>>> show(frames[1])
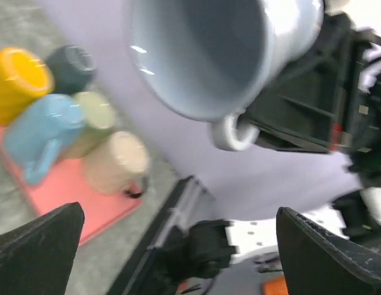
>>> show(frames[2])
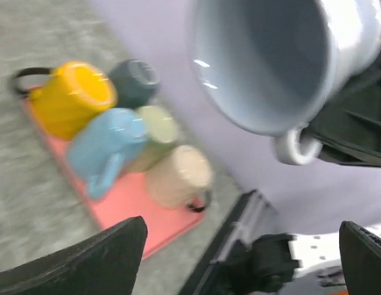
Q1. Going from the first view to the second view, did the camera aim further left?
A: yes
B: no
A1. A: yes

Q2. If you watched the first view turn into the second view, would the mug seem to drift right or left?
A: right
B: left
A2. A: right

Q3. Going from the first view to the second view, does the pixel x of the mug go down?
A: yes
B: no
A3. B: no

